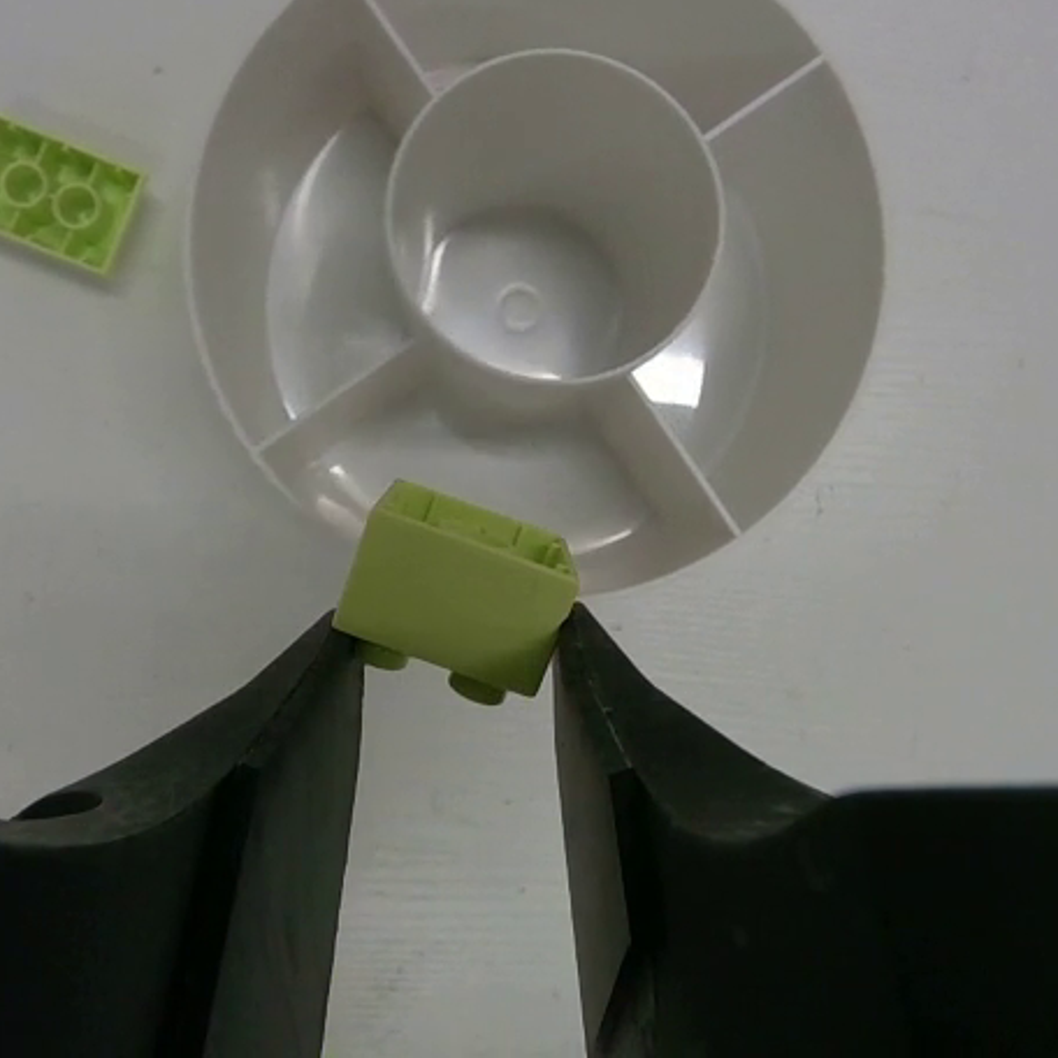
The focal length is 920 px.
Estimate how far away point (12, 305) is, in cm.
27.8
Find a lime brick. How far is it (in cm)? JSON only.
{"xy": [455, 588], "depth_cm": 13.0}
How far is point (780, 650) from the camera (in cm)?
29.0
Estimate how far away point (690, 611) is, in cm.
28.9
